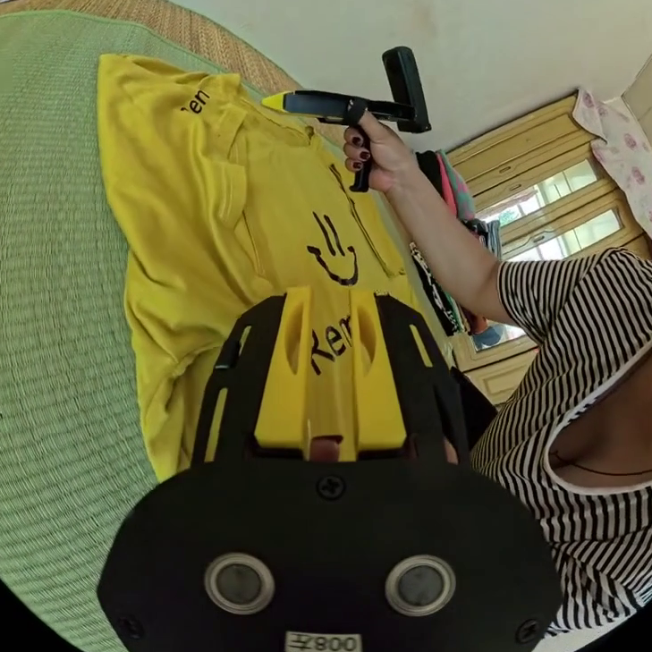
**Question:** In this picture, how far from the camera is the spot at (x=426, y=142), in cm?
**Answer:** 125.0 cm

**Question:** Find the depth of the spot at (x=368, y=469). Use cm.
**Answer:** 5.4 cm

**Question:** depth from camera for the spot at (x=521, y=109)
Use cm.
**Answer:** 98.4 cm

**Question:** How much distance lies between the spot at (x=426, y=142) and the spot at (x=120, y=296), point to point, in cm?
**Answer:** 177.4 cm

